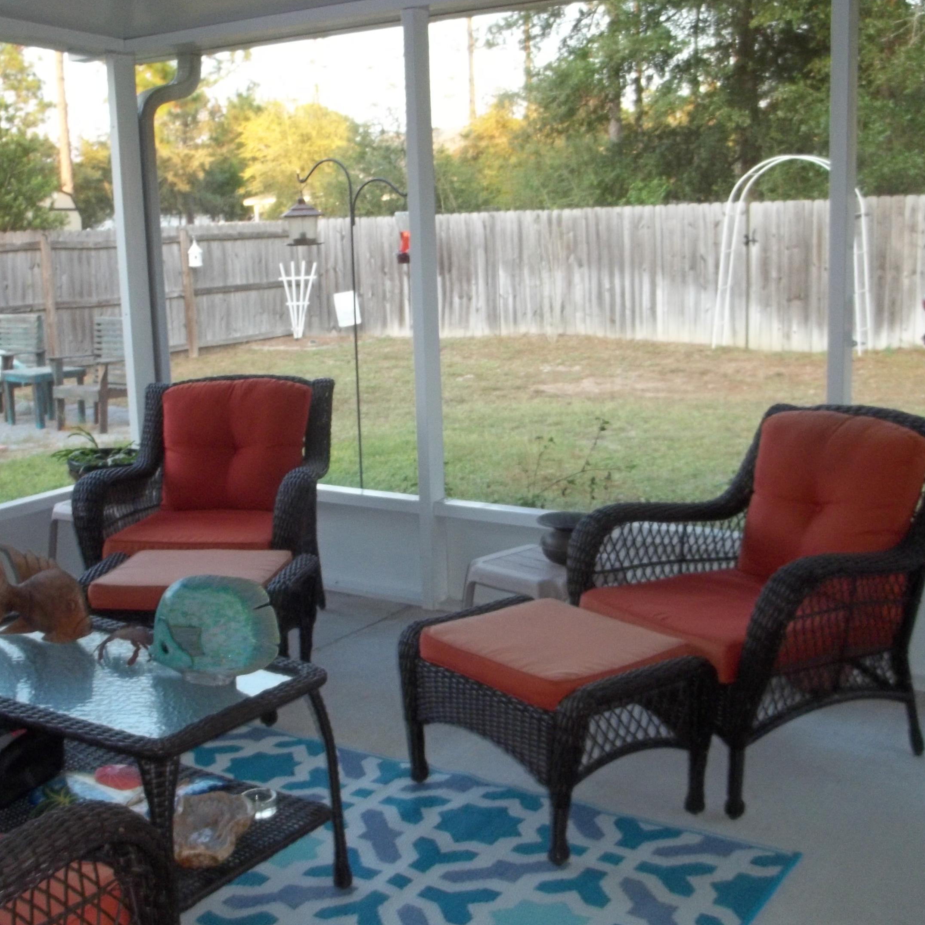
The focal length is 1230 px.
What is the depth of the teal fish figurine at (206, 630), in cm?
267.4
